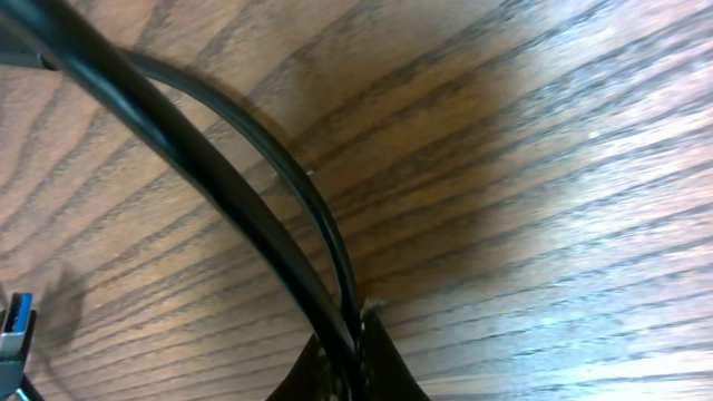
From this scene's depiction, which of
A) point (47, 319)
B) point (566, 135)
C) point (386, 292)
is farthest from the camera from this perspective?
point (47, 319)

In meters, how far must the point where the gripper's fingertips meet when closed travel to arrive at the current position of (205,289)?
0.046

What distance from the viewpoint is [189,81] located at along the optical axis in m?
0.085

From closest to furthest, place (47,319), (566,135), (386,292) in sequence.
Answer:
(566,135)
(386,292)
(47,319)

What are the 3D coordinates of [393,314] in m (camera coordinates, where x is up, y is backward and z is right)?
(-0.030, -0.095, 0.009)

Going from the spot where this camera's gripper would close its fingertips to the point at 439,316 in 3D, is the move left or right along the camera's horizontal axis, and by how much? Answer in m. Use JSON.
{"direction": "right", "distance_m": 0.022}

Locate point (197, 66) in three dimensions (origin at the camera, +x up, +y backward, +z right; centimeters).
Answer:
(3.2, -8.6, -3.8)

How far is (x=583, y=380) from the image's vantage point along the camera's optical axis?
0.089m

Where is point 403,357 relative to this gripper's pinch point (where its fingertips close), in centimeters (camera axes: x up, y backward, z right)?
(-0.9, -0.3, 1.4)

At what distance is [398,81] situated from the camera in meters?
0.077

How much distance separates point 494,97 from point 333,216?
0.045m

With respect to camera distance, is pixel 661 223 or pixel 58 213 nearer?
pixel 661 223

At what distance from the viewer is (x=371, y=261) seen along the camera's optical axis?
91 millimetres

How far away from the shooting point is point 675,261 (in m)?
0.076

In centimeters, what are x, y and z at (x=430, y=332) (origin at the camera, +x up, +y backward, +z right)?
(-3.4, -9.4, 1.9)

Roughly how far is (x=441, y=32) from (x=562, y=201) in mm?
43

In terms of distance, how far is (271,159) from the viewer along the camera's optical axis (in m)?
0.085

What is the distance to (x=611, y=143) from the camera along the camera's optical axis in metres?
0.072

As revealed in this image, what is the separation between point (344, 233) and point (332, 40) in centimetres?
4.4

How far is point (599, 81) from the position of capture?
0.069m

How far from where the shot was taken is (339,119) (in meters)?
0.082

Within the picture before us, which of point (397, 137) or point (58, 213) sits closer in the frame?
point (397, 137)

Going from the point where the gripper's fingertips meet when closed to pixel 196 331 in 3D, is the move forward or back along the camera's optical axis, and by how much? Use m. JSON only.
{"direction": "forward", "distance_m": 0.018}

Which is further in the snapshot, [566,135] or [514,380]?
[514,380]

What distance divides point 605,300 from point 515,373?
0.096 ft

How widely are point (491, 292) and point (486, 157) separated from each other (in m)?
0.033
